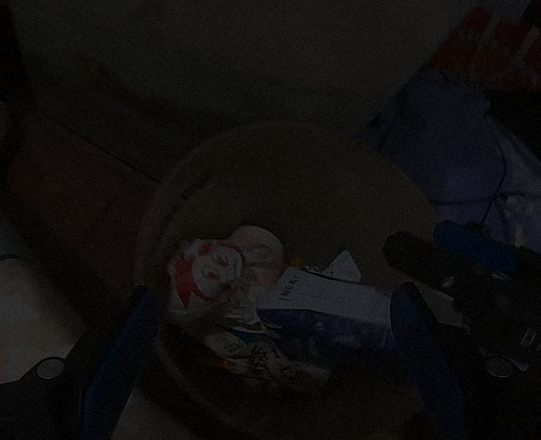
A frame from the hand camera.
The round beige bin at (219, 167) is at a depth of two hundred forty-two millimetres.
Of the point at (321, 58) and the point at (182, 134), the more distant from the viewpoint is the point at (182, 134).
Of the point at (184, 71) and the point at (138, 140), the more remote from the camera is the point at (138, 140).
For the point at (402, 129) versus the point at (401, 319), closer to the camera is the point at (401, 319).
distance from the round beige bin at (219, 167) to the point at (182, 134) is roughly one hundred ten millimetres
